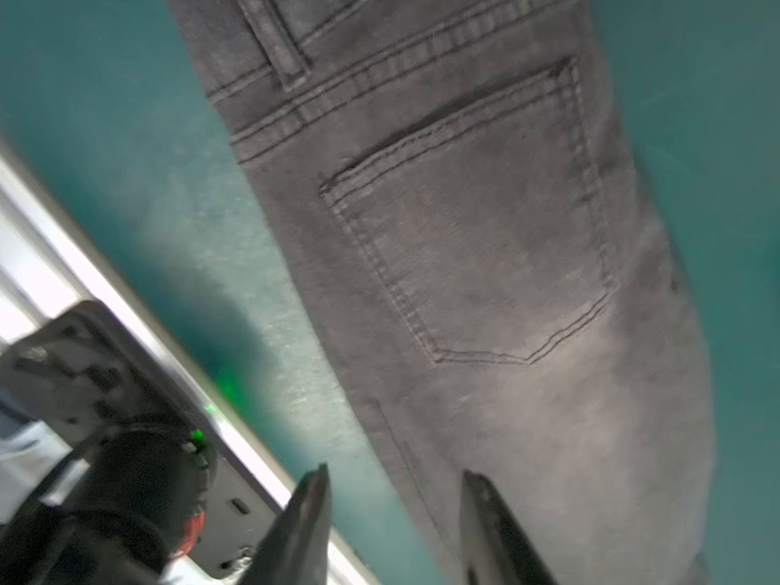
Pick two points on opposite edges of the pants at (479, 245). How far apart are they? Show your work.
Actual span ≈ 20.0 cm
Edges: (311, 323), (640, 171)
Span in pixels = √((640 − 311)² + (323 − 171)²) = 362 px
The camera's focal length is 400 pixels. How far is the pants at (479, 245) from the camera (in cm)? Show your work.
Distance from the camera = focal length × actual span ÷ span in pixels = 400 × 20.0 ÷ 362 = 22.1 cm
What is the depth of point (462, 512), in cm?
9.7
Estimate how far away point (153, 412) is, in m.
0.234
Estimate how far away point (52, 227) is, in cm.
20.6
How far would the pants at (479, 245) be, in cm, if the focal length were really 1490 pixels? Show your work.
Distance from the camera = focal length × actual span ÷ span in pixels = 1490 × 20.0 ÷ 362 = 82.3 cm
